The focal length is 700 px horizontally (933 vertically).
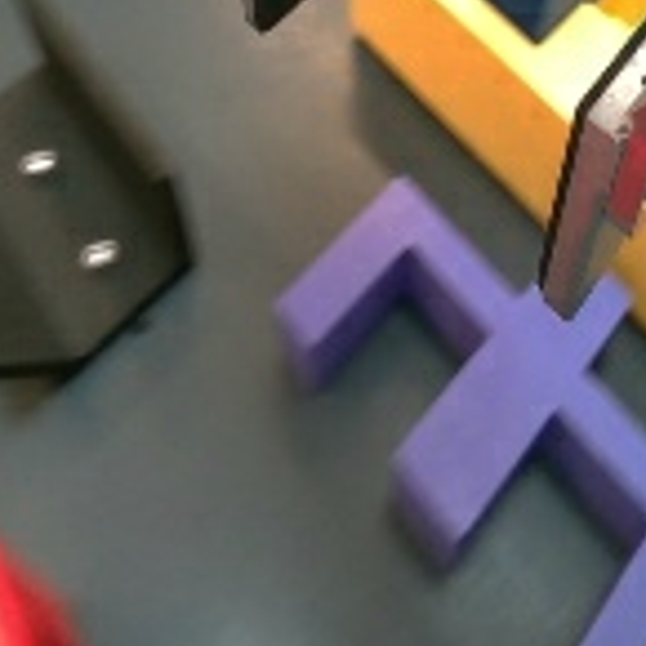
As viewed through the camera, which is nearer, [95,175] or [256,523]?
[256,523]

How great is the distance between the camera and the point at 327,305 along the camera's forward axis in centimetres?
26.2

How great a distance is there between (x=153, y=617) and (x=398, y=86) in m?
0.210

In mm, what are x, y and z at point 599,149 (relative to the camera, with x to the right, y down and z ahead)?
(46, -22, 112)

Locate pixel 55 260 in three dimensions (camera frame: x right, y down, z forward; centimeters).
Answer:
(-11.3, -2.0, 30.2)

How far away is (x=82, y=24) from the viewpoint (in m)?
0.363

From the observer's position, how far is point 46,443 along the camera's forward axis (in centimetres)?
27.8

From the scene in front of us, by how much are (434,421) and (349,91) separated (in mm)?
151

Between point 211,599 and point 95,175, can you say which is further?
point 95,175

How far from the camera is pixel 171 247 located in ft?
0.974

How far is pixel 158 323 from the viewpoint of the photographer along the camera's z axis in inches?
11.65

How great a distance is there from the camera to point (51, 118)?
33.1 centimetres

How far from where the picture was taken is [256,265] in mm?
304

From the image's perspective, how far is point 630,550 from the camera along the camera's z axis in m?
0.249

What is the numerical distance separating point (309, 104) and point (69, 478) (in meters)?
0.166

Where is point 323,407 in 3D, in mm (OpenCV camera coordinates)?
(0, 25, 278)

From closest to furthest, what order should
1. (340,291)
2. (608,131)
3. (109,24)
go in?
(608,131)
(340,291)
(109,24)

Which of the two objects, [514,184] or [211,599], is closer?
[211,599]

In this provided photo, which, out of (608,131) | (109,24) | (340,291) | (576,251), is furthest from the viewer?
(109,24)

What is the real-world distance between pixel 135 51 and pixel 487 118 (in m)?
0.180

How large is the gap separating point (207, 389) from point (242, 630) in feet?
0.235

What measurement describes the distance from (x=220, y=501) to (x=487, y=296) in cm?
11.6

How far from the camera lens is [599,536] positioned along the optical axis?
10.03 inches
